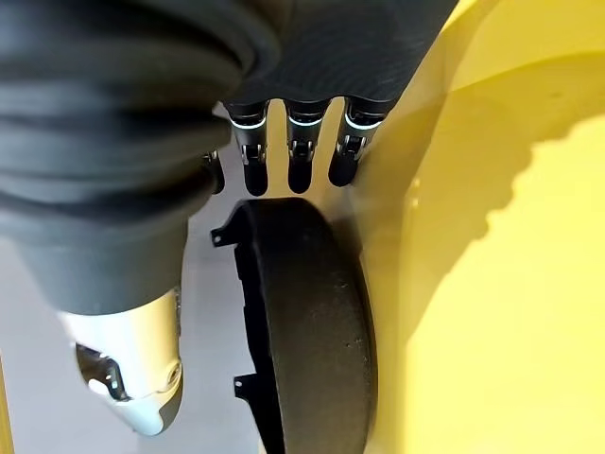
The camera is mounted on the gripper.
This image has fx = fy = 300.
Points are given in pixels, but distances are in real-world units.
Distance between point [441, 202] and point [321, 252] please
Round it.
6cm
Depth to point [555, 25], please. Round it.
10cm
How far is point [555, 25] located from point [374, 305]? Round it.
13cm
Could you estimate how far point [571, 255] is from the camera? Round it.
10cm
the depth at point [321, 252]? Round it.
15cm
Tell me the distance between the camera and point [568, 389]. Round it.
10cm
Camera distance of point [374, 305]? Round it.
15cm
